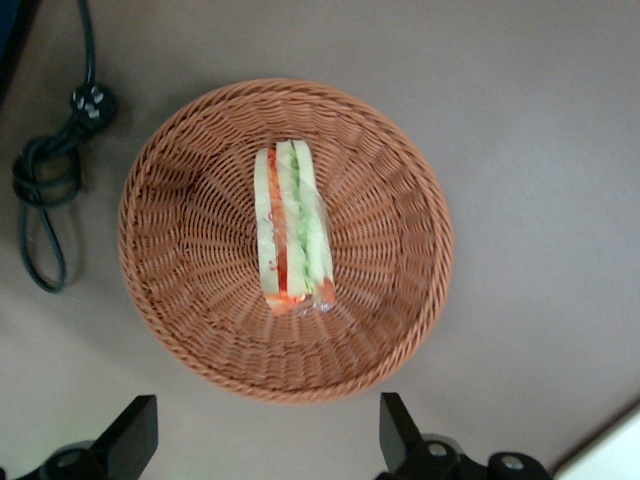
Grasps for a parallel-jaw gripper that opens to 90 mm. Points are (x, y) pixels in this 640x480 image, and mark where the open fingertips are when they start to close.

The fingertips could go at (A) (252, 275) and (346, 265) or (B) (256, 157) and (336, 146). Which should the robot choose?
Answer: A

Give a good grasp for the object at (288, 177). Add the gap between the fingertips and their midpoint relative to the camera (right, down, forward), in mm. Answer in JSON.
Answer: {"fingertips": [[248, 292], [351, 245]], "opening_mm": 86, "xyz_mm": [-18, 18, 286]}

